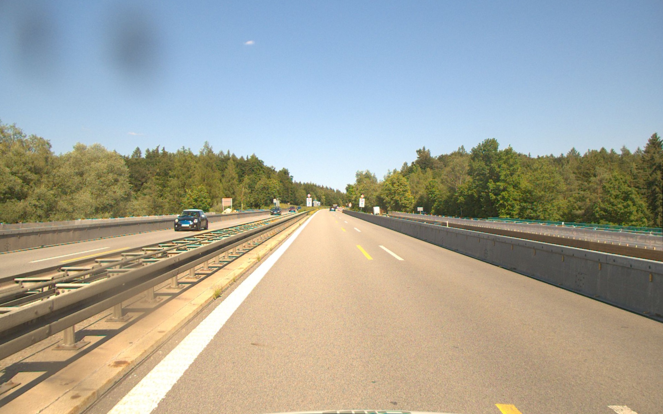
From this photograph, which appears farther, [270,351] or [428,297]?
[428,297]

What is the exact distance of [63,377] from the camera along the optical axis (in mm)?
4532

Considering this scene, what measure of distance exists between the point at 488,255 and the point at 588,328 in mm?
9241

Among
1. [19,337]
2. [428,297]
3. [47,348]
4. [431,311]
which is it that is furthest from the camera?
[428,297]

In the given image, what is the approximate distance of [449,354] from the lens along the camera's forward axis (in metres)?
5.74

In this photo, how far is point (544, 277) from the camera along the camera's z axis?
11867 mm

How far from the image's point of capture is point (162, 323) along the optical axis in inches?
260

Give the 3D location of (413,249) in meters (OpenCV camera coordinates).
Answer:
(2.64, 1.53, 19.37)

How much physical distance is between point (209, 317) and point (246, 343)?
1.39m

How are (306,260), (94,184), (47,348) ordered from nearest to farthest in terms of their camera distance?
1. (47,348)
2. (306,260)
3. (94,184)

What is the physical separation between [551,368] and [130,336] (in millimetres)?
4343

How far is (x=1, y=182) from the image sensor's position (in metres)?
56.8

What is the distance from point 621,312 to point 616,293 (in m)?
1.19

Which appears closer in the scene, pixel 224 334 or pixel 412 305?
pixel 224 334

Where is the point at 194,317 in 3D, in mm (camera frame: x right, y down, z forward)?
(-1853, 1416, 7258)

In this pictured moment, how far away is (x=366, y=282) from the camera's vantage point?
36.8 feet

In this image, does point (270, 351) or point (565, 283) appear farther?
point (565, 283)

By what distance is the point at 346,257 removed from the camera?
16.4 m

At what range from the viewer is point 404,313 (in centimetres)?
788

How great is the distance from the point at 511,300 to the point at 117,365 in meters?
6.44

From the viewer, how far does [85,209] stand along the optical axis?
56.7 meters

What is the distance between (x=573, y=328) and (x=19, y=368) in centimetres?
620

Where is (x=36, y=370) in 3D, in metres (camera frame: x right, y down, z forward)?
(-2.55, 1.35, 4.74)
